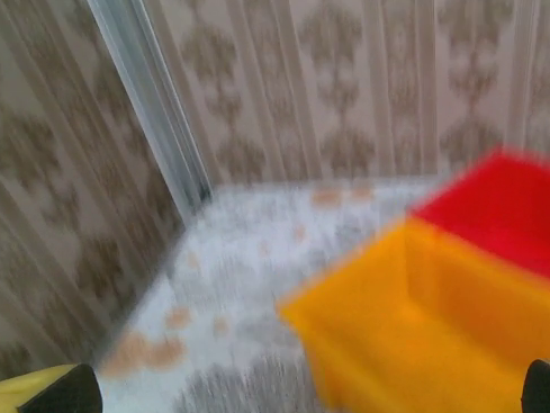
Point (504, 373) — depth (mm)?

around 277 millimetres

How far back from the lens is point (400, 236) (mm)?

around 310 millimetres

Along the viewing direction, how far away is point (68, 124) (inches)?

around 17.2 inches

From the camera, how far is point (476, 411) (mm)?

around 263 millimetres

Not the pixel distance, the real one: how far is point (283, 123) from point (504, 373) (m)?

around 0.362 metres

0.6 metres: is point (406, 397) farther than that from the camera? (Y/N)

N

